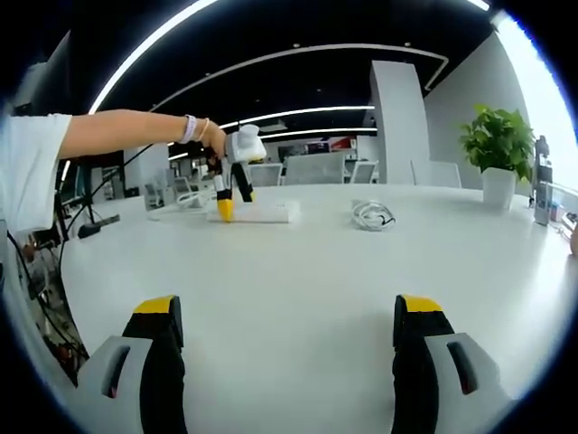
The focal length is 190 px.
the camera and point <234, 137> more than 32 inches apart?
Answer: no
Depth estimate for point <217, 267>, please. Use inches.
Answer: 7.8 inches
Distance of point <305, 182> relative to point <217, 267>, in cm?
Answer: 117.6 centimeters
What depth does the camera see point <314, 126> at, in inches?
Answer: 179.4 inches
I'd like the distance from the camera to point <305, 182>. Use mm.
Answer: 1320 millimeters
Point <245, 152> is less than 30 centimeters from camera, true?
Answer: no
